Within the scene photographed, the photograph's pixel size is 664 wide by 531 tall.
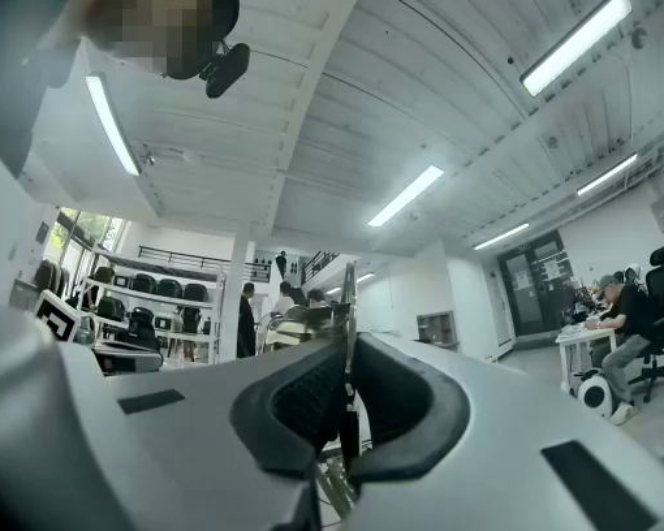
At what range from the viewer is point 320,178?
88.28 inches

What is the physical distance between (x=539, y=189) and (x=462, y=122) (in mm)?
2343

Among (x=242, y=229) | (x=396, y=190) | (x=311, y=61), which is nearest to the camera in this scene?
(x=311, y=61)

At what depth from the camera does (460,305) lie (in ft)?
10.89

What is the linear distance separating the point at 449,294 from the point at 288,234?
3.28 metres

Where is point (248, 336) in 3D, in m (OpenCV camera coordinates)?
(-1.402, 1.195, 3.184)

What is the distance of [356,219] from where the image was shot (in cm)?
323.8

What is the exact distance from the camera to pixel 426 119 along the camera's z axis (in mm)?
1396

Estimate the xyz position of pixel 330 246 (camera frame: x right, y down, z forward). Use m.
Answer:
(-0.043, -0.365, 3.831)

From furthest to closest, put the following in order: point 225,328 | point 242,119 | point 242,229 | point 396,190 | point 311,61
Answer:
point 242,229, point 225,328, point 396,190, point 242,119, point 311,61

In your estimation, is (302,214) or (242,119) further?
(302,214)

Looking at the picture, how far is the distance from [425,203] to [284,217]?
2.30 meters

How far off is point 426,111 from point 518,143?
1.14m

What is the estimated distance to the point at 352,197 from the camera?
2.61m

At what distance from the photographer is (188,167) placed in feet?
6.58

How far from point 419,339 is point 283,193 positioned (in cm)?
391.1

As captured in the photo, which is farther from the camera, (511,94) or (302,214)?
(302,214)

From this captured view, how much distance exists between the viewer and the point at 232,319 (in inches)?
114.10

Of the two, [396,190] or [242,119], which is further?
[396,190]

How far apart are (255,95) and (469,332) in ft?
15.41

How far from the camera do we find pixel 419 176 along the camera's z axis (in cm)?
162.5

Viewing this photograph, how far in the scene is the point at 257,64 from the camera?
999 mm

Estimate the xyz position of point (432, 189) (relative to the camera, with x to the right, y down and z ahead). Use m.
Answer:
(1.424, -1.063, 2.409)
